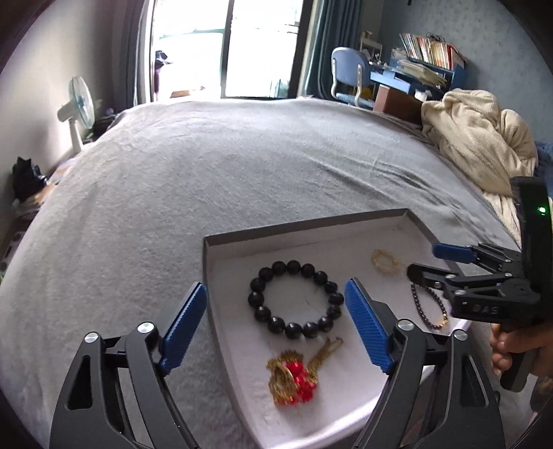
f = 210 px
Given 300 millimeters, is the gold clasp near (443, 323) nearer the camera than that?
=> Yes.
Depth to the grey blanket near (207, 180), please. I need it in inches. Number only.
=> 12.3
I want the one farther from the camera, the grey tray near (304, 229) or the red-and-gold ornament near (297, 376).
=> grey tray
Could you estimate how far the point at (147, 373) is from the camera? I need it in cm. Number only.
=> 4.6
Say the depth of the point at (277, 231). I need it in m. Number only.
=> 0.215
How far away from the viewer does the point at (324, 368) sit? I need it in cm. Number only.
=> 14.6
